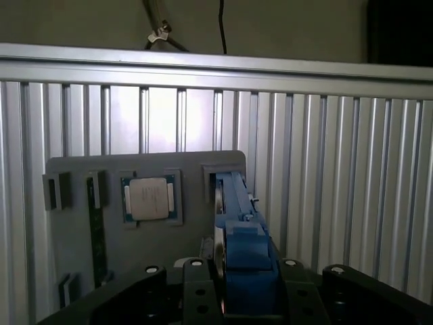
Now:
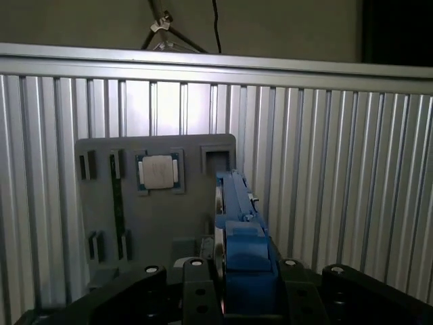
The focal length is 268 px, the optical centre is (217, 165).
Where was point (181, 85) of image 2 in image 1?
[179, 92]
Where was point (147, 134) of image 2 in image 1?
[136, 151]
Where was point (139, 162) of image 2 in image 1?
[126, 187]
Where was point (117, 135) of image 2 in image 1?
[99, 153]
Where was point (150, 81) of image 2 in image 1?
[140, 87]
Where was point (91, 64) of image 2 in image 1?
[68, 66]
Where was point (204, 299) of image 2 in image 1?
on the gripper
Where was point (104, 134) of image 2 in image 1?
[83, 152]
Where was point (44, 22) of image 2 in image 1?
[37, 36]
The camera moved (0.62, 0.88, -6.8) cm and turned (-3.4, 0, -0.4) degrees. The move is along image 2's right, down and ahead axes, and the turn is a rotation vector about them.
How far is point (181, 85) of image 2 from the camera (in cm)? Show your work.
In image 1: (179, 92)
Lens distortion: small
Without the rotation = (179, 92) rotated by (3.4, 0, 0.4) degrees = (179, 74)
Disparity in y = 74 − 85 = -11 px
Pixels from centre = 74 − 165 = -91 px
Depth = (focal length × move down − pixels from centre × move ahead) ÷ disparity = (268 × 0.88 − (-91) × (-6.8)) ÷ (-11) = (235.84 − 618.8) ÷ (-11) = -382.96 ÷ (-11) = 34.8 cm
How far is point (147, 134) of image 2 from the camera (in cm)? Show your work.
In image 1: (136, 151)
Lens distortion: small
Without the rotation = (136, 151) rotated by (3.4, 0, 0.4) degrees = (136, 134)
Disparity in x = 136 − 147 = -11 px
Pixels from centre = 136 − 217 = -81 px
Depth = (focal length × move right − pixels from centre × move ahead) ÷ disparity = (268 × 0.62 − (-81) × (-6.8)) ÷ (-11) = (166.16 − 550.8) ÷ (-11) = -384.64 ÷ (-11) = 35.0 cm
